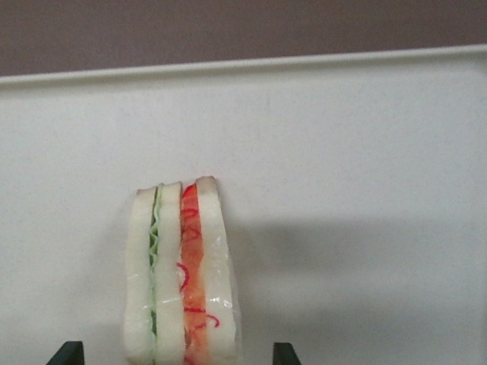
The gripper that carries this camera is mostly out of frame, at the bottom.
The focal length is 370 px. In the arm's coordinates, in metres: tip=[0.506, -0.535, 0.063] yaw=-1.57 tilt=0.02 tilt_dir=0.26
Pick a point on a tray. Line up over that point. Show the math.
Tray: pixel (377, 171)
Going straight down, the gripper lands at: (181, 352)
Error right in the image ≈ 0.113 m
Error up in the image ≈ 0.079 m
Image right, in the arm's axes = (cos(yaw), sin(yaw)) = (cos(-1.57), sin(-1.57)) = (0.001, -1.000)
Image up, in the arm's axes = (-sin(yaw), cos(yaw)) = (1.000, 0.001)
Move = error right · image right + error up · image up = 0.113 · (0.001, -1.000) + 0.079 · (1.000, 0.001) = (0.079, -0.113) m
New position = tip + move = (0.506, -0.535) + (0.079, -0.113) = (0.585, -0.648) m
Length of the move = √(0.079² + (-0.113)²) = 0.138 m
Lined up before the move (within 0.02 m)? 0.138 ≥ 0.02, so no
